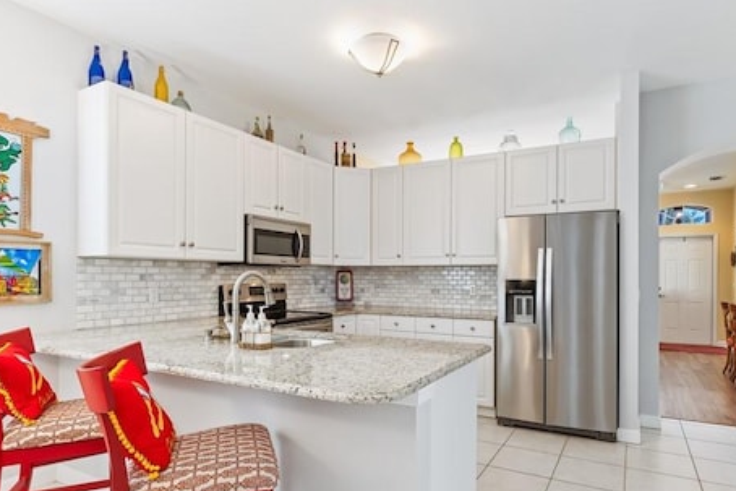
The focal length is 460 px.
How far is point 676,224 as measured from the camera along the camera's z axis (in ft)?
24.7

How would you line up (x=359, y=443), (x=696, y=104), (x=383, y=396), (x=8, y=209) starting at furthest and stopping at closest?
(x=696, y=104) > (x=8, y=209) > (x=359, y=443) > (x=383, y=396)

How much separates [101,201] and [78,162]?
33cm

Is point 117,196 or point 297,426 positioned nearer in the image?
point 297,426

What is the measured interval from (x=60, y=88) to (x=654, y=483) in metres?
4.03

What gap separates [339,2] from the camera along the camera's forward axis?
2.42m

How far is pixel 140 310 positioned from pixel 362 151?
304 centimetres

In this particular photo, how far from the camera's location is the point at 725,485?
7.87 feet

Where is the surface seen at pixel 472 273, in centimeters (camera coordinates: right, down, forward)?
(102, 27, 438)

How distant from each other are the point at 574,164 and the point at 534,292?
1.04m

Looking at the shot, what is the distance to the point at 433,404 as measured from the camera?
164 centimetres

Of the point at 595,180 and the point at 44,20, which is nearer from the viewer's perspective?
the point at 44,20

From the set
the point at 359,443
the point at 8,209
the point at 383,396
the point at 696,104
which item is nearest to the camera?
the point at 383,396

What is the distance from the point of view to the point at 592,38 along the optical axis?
2.71m

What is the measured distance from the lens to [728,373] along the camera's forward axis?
5066mm

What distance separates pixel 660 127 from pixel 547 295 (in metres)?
1.58

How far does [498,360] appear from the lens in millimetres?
3546

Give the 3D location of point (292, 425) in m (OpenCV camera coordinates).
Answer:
(-0.28, 0.68, 1.72)

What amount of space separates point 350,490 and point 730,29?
3.15 meters

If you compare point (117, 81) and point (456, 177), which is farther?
point (456, 177)

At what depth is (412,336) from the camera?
4.03 meters

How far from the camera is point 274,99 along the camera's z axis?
378 centimetres

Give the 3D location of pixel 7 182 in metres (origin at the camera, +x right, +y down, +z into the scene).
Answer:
(-1.84, -0.32, 2.48)
